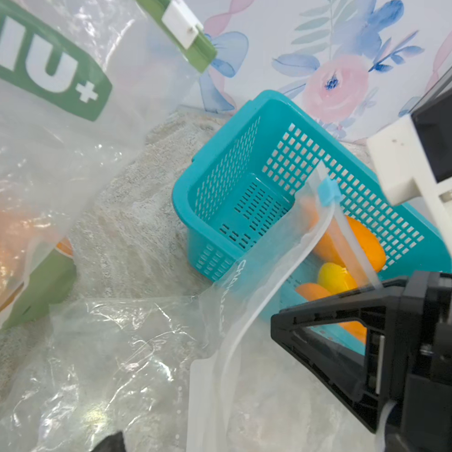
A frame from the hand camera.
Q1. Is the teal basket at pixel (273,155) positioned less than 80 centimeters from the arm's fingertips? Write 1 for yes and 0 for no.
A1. 1

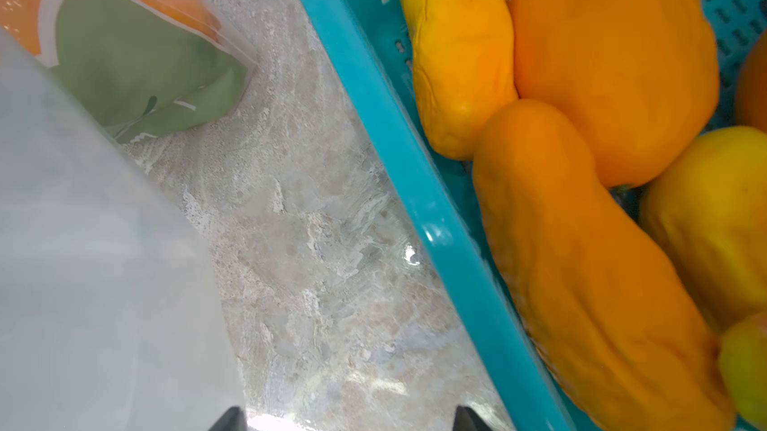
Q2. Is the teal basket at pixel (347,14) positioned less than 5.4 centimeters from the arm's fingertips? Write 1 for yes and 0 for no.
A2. 0

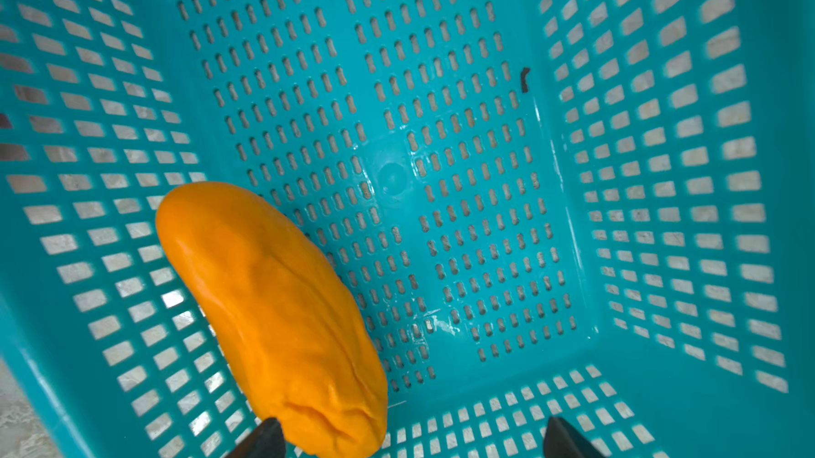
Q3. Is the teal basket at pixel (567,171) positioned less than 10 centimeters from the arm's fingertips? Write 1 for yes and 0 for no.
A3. 0

